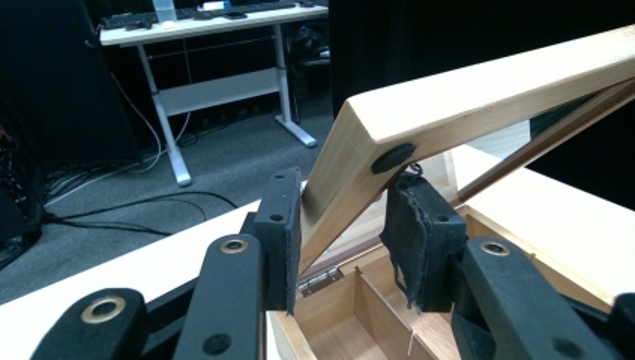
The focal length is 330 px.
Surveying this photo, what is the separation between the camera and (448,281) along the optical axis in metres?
0.077

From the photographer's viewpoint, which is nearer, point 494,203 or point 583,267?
point 583,267

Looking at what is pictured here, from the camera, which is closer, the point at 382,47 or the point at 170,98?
the point at 382,47

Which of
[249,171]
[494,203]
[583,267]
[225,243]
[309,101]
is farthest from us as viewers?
[309,101]

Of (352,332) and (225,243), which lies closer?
(225,243)

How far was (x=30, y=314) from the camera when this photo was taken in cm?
34.6

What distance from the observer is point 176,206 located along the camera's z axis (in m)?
1.586

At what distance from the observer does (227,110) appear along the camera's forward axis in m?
2.439

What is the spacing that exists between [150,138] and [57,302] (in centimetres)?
185.9

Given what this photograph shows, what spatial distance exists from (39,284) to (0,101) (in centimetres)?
94.2

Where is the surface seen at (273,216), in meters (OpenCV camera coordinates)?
(-0.010, 0.009, 0.079)

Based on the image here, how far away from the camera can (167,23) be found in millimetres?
1466

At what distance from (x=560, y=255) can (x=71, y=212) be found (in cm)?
189.2

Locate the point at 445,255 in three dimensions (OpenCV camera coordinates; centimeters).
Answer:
(3.0, 1.8, 7.7)

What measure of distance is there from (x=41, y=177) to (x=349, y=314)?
6.824 ft

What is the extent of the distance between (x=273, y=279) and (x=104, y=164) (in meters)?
2.199

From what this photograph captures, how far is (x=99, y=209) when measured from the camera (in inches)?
62.09

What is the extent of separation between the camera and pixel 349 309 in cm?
30.7

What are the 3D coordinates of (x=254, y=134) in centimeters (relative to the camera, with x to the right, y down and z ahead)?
(-43.3, -31.5, 224.0)

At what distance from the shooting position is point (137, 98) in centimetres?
185.5

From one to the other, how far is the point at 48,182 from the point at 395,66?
1.961 m

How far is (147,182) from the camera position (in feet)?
5.794

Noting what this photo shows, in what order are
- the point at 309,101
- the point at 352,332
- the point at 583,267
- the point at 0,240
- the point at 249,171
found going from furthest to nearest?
the point at 309,101
the point at 249,171
the point at 0,240
the point at 583,267
the point at 352,332
